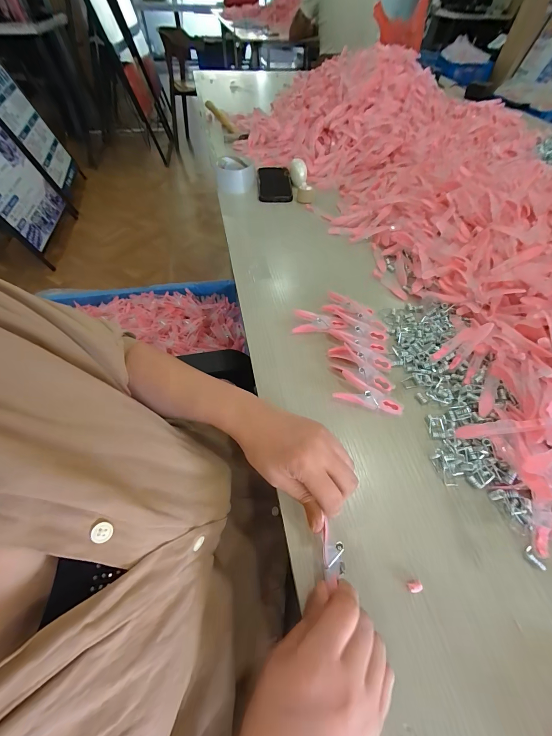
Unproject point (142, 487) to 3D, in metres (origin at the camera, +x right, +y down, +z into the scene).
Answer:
(-0.093, 0.083, 0.202)

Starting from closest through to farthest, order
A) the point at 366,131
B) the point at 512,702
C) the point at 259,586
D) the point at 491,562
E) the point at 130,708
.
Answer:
1. the point at 130,708
2. the point at 512,702
3. the point at 491,562
4. the point at 259,586
5. the point at 366,131

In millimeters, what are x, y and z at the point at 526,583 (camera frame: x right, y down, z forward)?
(213, 184, 247)

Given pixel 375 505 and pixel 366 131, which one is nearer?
pixel 375 505

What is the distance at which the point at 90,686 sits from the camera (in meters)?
0.142

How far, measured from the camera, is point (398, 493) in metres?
0.291

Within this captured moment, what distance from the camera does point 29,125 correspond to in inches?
62.53

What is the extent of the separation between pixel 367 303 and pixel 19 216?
1799mm

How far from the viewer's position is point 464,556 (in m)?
0.259

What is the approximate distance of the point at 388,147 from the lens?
66.7cm

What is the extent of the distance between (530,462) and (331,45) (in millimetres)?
2377

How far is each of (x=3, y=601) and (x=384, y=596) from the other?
259 mm

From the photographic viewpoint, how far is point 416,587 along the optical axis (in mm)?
241

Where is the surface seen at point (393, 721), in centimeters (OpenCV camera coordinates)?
(8.1, 24.3, 19.9)

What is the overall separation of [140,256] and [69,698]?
192.5 centimetres

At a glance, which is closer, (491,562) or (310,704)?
(310,704)

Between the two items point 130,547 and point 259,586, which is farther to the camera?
point 259,586

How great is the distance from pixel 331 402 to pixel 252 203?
490mm

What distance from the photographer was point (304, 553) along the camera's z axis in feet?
0.838

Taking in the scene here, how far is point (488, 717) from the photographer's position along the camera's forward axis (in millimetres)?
203

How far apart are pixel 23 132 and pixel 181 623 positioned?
7.739 feet

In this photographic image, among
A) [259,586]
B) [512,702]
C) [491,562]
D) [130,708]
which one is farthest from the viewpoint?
[259,586]

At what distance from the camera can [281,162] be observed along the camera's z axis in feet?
2.232
